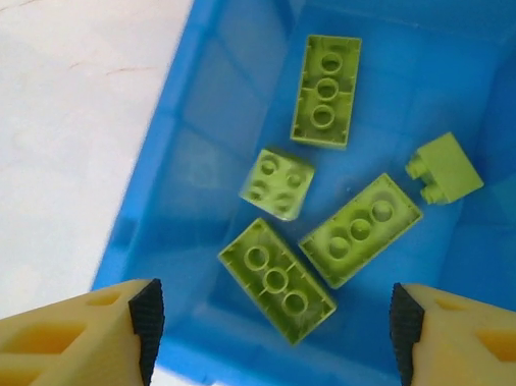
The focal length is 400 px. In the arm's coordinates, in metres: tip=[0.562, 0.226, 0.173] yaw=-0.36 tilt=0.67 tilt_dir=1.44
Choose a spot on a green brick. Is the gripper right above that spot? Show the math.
Green brick: pixel (265, 268)
Where the gripper would land: (317, 261)
Gap right in the picture ~ -0.027 m
Gap up in the picture ~ -0.004 m
Picture right, in the arm's axes = (cos(yaw), sin(yaw)) = (cos(-0.36), sin(-0.36)) = (0.936, -0.352)
Picture up, in the arm's axes = (-sin(yaw), cos(yaw)) = (0.352, 0.936)
Move = gap right * picture right + gap up * picture up = -0.027 * (0.936, -0.352) + (-0.004) * (0.352, 0.936) = (-0.027, 0.006) m
Target = tip + move = (0.562, 0.226) + (-0.027, 0.006) = (0.535, 0.232) m
Length of the move = sqrt((-0.027)**2 + 0.006**2) = 0.028 m
Lined up (within 0.02 m)? 0.028 >= 0.02, so no
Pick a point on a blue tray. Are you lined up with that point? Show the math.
Blue tray: pixel (471, 6)
Where the gripper would land: (317, 261)
Gap right in the picture ~ 0.082 m
Gap up in the picture ~ 0.130 m
Picture right, in the arm's axes = (cos(yaw), sin(yaw)) = (cos(-0.36), sin(-0.36)) = (0.936, -0.352)
Picture up, in the arm's axes = (-sin(yaw), cos(yaw)) = (0.352, 0.936)
Move = gap right * picture right + gap up * picture up = 0.082 * (0.936, -0.352) + 0.130 * (0.352, 0.936) = (0.123, 0.093) m
Target = tip + move = (0.562, 0.226) + (0.123, 0.093) = (0.685, 0.319) m
Length of the move = sqrt(0.123**2 + 0.093**2) = 0.154 m
Lined up (within 0.02 m)? 0.154 >= 0.02, so no
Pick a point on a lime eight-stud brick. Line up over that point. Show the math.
Lime eight-stud brick: pixel (328, 75)
Where the gripper would land: (317, 261)
Gap right in the picture ~ 0.009 m
Gap up in the picture ~ 0.105 m
Picture right, in the arm's axes = (cos(yaw), sin(yaw)) = (cos(-0.36), sin(-0.36)) = (0.936, -0.352)
Picture up, in the arm's axes = (-sin(yaw), cos(yaw)) = (0.352, 0.936)
Move = gap right * picture right + gap up * picture up = 0.009 * (0.936, -0.352) + 0.105 * (0.352, 0.936) = (0.045, 0.095) m
Target = tip + move = (0.562, 0.226) + (0.045, 0.095) = (0.607, 0.321) m
Length of the move = sqrt(0.045**2 + 0.095**2) = 0.105 m
Lined up before moving (within 0.02 m)? 0.105 >= 0.02, so no
